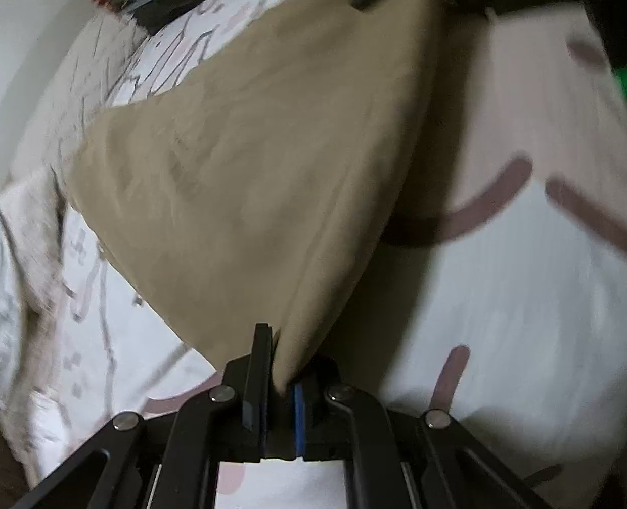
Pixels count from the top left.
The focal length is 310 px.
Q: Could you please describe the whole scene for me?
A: A black gripper is holding a piece of plain tan or olive fabric above a pale surface that looks like a bed. The bedding beneath is white and pink with cartoon-like line drawings and brownish-pink strokes. Some light, quilted-looking fabric lies along the left side.
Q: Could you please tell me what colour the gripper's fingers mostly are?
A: The gripper's fingers are mostly black.
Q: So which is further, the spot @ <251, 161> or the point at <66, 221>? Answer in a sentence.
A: I'd go with the point at <66, 221>.
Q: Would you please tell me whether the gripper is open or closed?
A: The gripper looks closed, with its fingers pinched together on a piece of fabric.
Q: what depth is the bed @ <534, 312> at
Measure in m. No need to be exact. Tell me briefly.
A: Approximately 0.08 m.
